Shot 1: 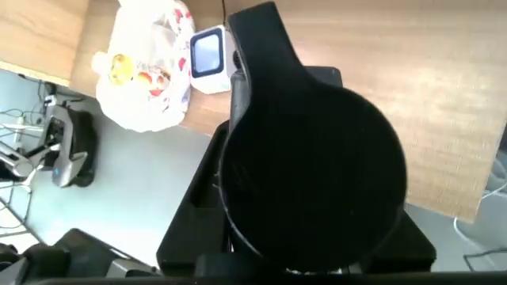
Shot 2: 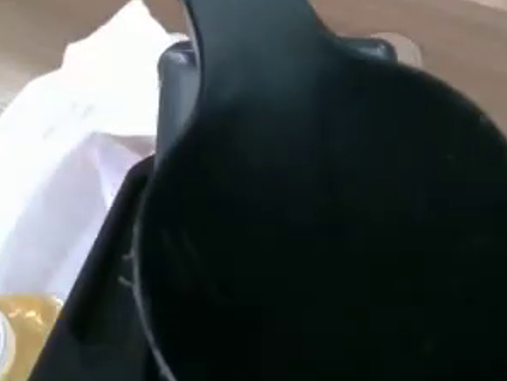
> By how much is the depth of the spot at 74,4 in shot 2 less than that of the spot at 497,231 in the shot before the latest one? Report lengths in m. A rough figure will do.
0.33
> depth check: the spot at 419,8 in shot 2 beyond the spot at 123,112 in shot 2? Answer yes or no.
yes
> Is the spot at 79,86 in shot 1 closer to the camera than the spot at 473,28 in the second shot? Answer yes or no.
no
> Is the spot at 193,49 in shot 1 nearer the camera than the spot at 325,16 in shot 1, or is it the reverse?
spot at 325,16 in shot 1
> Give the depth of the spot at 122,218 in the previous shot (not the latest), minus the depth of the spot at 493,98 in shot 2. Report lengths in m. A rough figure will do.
1.37
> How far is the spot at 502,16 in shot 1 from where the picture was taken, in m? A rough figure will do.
0.32
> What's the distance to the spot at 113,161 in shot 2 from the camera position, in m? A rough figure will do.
0.41
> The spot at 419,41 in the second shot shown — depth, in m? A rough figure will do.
0.44
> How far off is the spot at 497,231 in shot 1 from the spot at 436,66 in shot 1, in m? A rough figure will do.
0.84
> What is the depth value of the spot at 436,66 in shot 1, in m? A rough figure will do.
0.35
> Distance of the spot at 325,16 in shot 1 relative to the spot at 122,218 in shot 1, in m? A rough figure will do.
1.84
